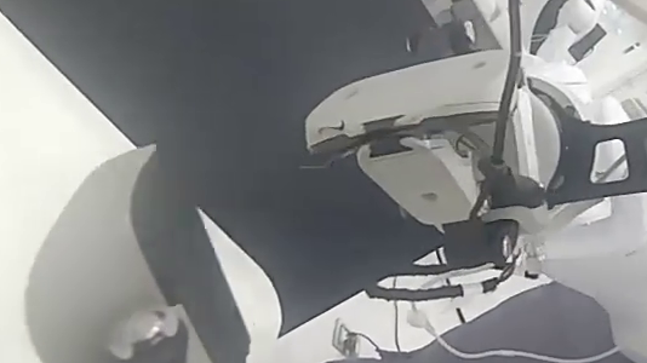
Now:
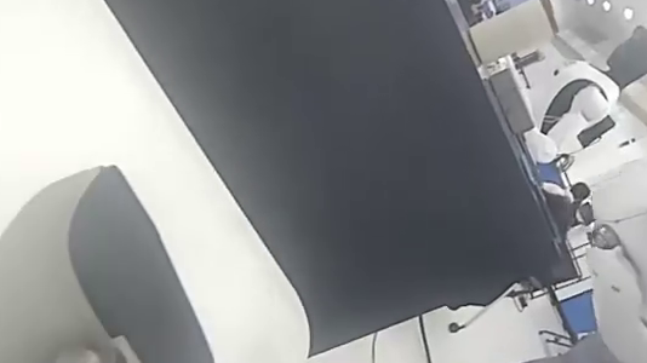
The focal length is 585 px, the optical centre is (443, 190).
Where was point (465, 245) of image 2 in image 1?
hidden
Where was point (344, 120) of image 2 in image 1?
[297, 75]
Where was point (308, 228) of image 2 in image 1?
[284, 191]
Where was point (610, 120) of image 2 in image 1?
[600, 29]
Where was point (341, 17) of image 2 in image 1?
out of view
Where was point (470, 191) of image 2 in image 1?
hidden
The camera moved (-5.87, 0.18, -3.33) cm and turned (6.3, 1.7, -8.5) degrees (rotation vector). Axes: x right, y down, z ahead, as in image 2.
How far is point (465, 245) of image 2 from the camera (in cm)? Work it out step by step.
Same point in image 1: hidden, so can't triangulate
Estimated depth: about 86.8 cm
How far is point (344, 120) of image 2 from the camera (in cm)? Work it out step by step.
Same point in image 1: (297, 75)
Lens distortion: small
Without the rotation = (297, 75) rotated by (-6.3, -1.7, 8.5) degrees = (295, 119)
Parallax in x = 295 - 344 = -49 px
Pixels from centre = 295 - 443 = -148 px
Depth = (focal length * move right - pixels from centre * move ahead) / parallax = (585 * (-5.87) - (-148) * (-3.33)) / (-49) = (-3433.95 - 492.84) / (-49) = -3926.79 / (-49) = 80.1 cm
